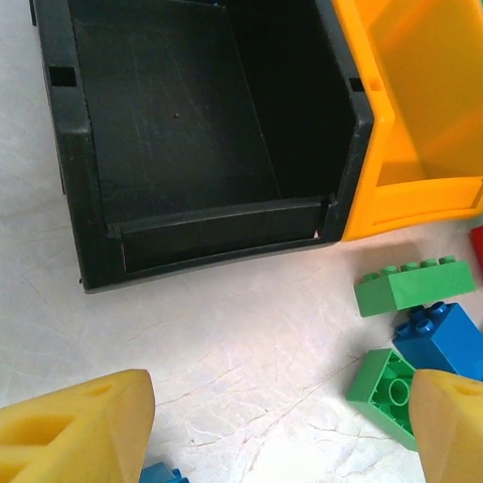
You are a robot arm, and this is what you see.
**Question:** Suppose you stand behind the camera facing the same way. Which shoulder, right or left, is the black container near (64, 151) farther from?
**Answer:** Right

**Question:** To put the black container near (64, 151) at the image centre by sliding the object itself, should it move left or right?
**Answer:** Right

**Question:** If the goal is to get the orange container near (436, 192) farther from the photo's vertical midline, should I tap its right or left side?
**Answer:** Left

